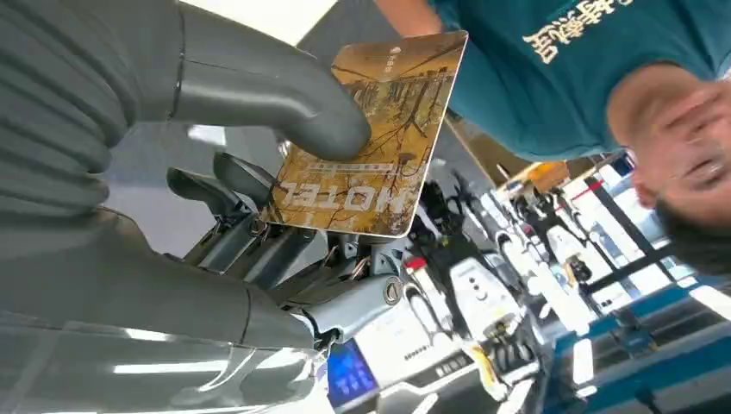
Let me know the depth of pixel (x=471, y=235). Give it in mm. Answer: 2151mm
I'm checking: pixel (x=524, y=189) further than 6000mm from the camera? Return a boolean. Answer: false
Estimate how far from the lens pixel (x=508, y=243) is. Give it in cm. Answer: 205.9cm
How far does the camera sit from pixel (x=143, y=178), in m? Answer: 1.702m
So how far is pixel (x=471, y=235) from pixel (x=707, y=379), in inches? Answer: 98.8in
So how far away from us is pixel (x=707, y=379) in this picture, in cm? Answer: 291.1cm
